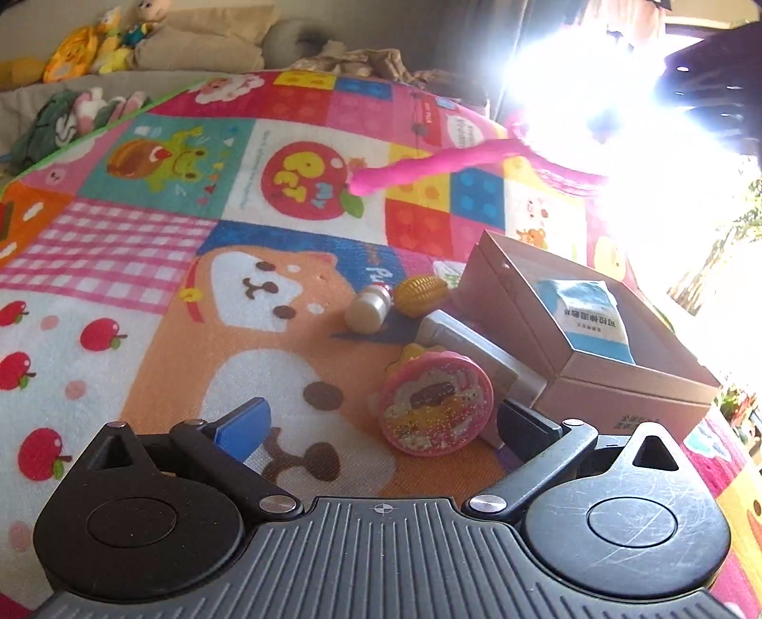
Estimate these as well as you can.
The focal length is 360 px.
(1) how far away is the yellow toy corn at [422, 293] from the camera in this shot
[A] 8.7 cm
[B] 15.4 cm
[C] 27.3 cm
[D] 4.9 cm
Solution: [C]
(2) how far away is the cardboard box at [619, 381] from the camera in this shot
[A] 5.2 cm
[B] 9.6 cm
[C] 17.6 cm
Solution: [C]
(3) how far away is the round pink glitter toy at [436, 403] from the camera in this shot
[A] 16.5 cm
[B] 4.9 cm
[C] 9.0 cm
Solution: [A]
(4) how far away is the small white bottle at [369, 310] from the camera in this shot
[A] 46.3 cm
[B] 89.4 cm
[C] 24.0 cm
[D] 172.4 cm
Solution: [C]
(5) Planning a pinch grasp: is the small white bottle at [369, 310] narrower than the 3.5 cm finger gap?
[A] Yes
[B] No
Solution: [A]
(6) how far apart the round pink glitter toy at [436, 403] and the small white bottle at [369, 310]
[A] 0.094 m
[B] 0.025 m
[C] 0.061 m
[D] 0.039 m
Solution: [A]
